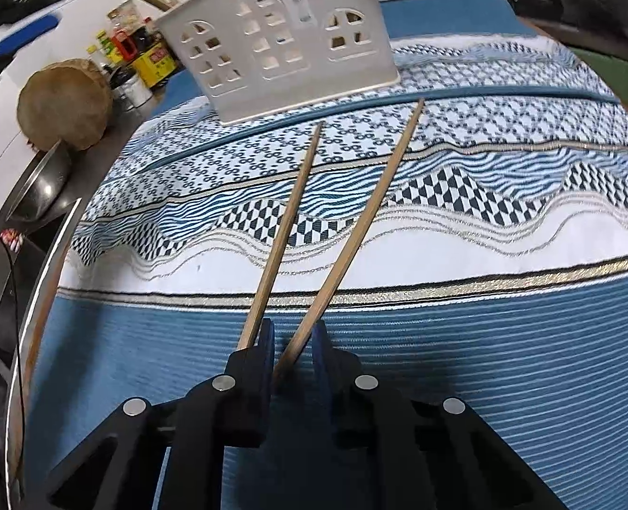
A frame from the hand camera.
Prompt: What's the camera's distance to the chopstick at pixel (356, 237) in meters?
Response: around 0.161m

Prompt: The holder at pixel (280, 39) closer than pixel (49, 151)? Write 1 for yes and 0 for no.
Response: 1

Prompt: Is it the case that pixel (381, 262) lies farther from the camera than pixel (134, 217)? Write 1 for yes and 0 for no.
Response: 0

Prompt: Given 1m, is pixel (102, 93) nearer the camera than that? Write 1 for yes and 0 for no.
Response: 1

Prompt: Camera distance of pixel (456, 381) in meters?
Response: around 0.110m

Prompt: For this image, is the camera closer to pixel (417, 59) or not, when compared with pixel (318, 35)? Write 1 for yes and 0 for no.
Response: 0

Prompt: Compute the norm of the vector from the holder at pixel (280, 39) to the chopstick at pixel (356, 237). Measure in meters.
Response: around 0.177m

